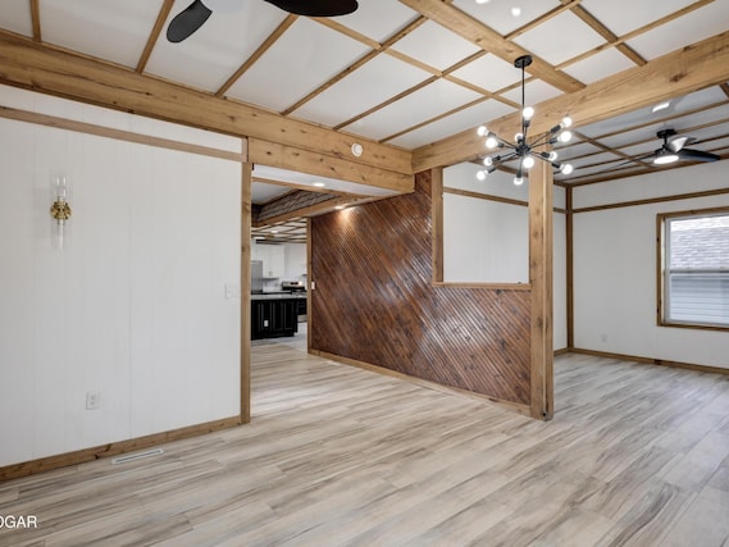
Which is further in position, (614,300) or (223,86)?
(614,300)

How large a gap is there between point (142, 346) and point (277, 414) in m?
1.46

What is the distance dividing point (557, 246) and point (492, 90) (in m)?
4.32

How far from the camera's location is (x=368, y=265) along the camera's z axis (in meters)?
5.84

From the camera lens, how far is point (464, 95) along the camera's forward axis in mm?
3546

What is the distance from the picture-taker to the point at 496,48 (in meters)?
2.80

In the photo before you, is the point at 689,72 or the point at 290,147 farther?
the point at 290,147

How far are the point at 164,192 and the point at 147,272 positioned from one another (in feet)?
2.21

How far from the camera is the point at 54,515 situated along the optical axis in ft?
7.05

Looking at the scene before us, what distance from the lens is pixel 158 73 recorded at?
10.2ft

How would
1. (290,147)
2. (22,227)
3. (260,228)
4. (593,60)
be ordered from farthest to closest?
(260,228) → (290,147) → (593,60) → (22,227)

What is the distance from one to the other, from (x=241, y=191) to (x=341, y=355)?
3.53m

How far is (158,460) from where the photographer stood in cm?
284

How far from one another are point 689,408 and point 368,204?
14.4ft

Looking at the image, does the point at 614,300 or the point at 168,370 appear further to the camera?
the point at 614,300

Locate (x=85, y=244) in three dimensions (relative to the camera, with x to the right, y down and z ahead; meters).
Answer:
(-2.07, -0.22, 2.82)

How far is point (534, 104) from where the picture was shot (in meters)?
3.81

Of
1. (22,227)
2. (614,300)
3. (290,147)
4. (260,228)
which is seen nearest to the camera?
(22,227)

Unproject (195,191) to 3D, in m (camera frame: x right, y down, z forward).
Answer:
(-1.48, -0.71, 3.35)

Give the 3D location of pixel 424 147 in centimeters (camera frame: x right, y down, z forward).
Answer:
(75, -158, 493)

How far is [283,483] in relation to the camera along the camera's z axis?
100.0 inches

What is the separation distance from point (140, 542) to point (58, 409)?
4.42 ft

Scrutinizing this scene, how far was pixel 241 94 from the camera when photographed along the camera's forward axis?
3453 millimetres
